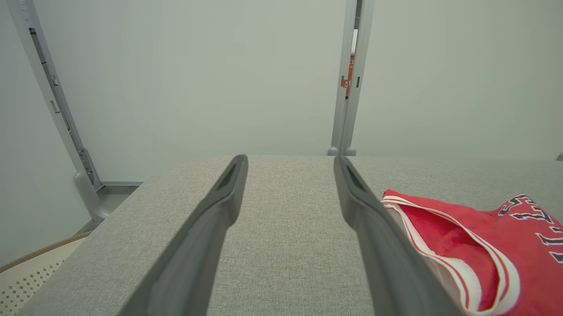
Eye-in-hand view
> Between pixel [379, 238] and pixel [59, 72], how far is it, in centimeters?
104.1 cm.
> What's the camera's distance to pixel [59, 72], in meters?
0.685 m.
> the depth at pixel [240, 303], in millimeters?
202 mm.
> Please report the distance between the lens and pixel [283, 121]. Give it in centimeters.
77.7 cm.
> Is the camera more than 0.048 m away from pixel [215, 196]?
Yes.
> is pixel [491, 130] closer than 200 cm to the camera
Yes.
